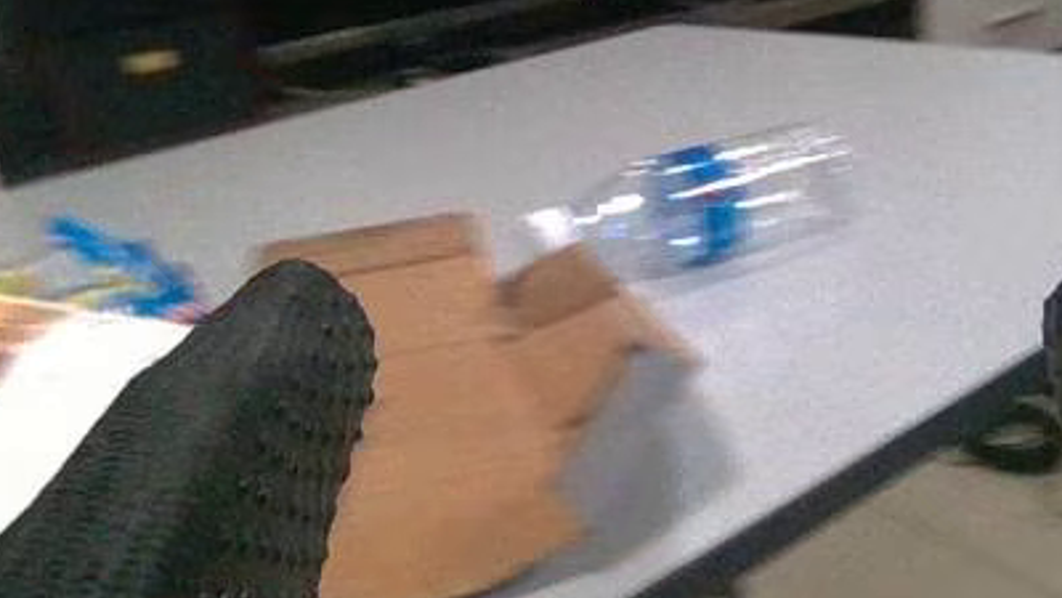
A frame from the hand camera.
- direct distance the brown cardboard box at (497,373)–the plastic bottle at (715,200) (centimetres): 13.0
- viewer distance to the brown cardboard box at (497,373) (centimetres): 41.5
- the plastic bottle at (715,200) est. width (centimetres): 5.4
